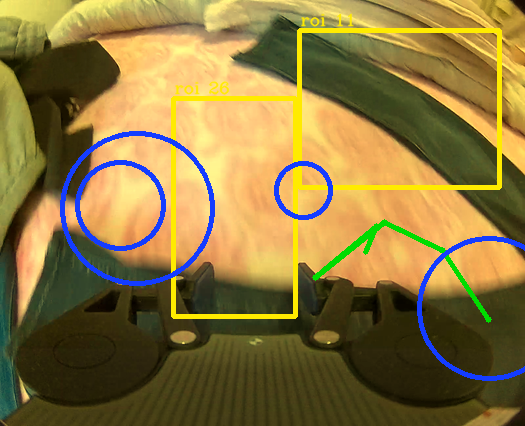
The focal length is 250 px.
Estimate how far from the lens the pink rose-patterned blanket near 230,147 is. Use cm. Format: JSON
{"answer_cm": 26.8}
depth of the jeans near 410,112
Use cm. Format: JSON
{"answer_cm": 32.9}
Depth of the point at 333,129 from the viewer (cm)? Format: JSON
{"answer_cm": 29.7}
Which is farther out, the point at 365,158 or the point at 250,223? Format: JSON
{"answer": "point at 365,158"}
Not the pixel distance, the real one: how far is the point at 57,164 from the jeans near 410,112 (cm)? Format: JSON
{"answer_cm": 51.8}
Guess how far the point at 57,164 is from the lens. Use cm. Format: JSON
{"answer_cm": 21.2}
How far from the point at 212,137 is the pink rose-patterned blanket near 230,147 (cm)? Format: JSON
{"answer_cm": 2.7}
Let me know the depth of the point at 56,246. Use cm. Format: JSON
{"answer_cm": 17.1}
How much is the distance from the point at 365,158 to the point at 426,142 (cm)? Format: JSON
{"answer_cm": 12.8}
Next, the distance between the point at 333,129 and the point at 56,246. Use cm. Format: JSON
{"answer_cm": 34.4}
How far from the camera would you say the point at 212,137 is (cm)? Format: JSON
{"answer_cm": 27.5}
